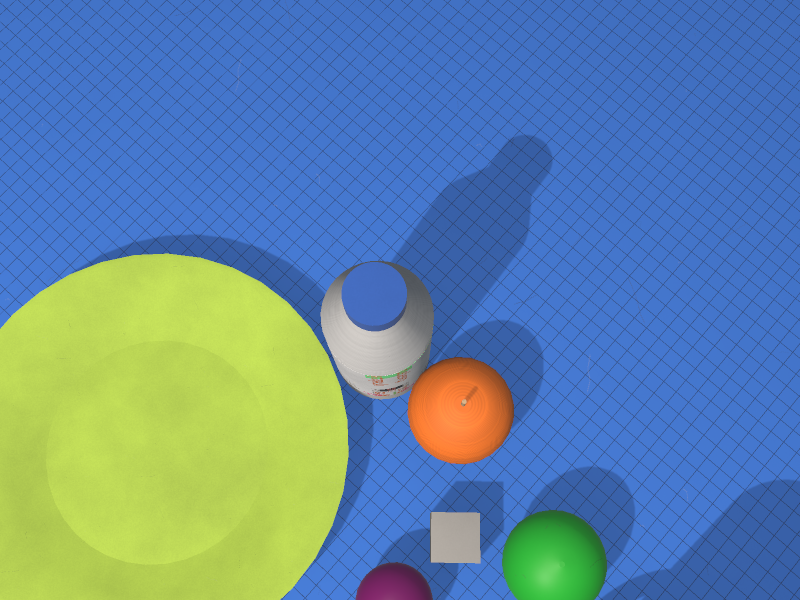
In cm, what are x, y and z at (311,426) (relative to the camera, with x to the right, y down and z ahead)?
(-5.1, 7.3, 56.3)

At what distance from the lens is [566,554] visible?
50.6 centimetres

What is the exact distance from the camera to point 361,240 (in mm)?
605

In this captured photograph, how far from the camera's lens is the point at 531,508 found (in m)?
0.567

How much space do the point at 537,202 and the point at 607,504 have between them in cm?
18.9

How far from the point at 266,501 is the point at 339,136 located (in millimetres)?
232

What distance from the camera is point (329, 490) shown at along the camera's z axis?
0.548 meters

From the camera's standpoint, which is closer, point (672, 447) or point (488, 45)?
point (672, 447)

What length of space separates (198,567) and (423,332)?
0.201 meters

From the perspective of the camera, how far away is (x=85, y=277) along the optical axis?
576mm

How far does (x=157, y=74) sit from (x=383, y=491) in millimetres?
305

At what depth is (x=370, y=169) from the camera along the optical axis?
61.6cm

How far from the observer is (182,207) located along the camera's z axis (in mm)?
611

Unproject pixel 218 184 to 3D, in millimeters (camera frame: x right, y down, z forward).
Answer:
(-115, -73, 615)

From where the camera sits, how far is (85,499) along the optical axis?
1.856 ft

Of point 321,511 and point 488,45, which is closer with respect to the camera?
point 321,511

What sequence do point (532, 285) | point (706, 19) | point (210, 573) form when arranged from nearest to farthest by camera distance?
point (210, 573), point (532, 285), point (706, 19)
